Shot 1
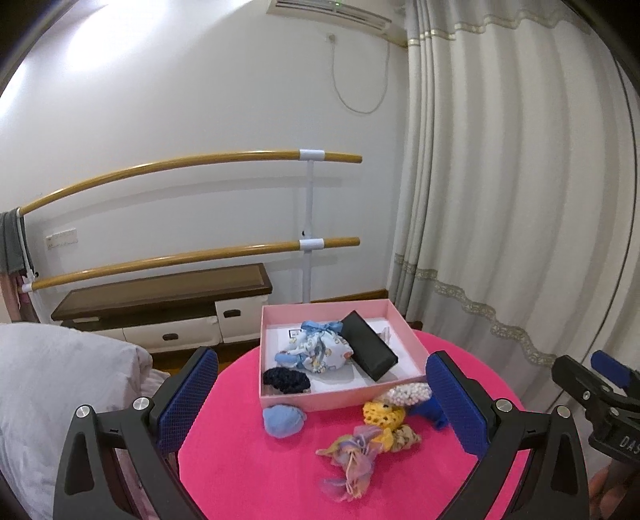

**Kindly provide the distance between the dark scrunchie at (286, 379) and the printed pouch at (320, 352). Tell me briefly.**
Looks like 7.6 centimetres.

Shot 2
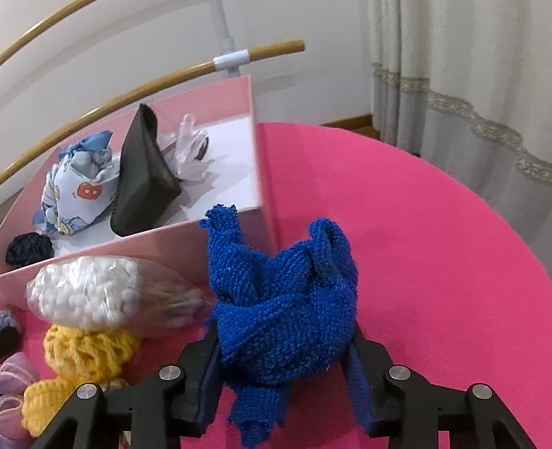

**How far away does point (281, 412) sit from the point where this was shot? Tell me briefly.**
Roughly 8.5 centimetres.

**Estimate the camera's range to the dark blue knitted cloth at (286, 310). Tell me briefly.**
Around 8.9 centimetres.

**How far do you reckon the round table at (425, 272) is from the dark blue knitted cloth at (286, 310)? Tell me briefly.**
Estimated: 9.6 centimetres.

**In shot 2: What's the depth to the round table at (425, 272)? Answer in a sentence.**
It's roughly 14.2 centimetres from the lens.

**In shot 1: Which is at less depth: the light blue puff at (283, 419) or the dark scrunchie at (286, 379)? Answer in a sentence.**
Pretty sure it's the light blue puff.

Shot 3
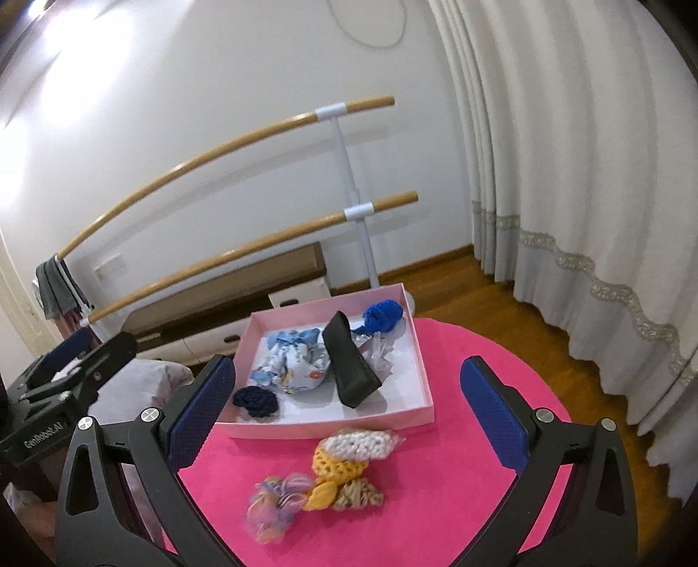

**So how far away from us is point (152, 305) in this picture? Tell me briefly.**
Depth: 148.4 centimetres.

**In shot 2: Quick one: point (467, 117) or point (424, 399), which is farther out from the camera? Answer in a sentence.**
It's point (467, 117).

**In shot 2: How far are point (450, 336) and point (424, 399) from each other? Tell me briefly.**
Around 7.4 centimetres, point to point.

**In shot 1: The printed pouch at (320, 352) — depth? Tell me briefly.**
Roughly 42.3 centimetres from the viewpoint.

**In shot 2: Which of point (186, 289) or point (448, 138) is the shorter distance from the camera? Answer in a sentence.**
It's point (186, 289).

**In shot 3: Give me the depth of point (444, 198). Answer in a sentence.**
I'd say 159.2 centimetres.

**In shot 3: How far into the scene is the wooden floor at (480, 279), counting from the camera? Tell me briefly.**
Roughly 156.2 centimetres.

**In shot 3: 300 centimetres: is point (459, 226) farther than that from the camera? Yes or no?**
No.

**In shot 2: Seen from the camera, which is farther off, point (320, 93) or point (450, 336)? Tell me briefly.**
point (320, 93)

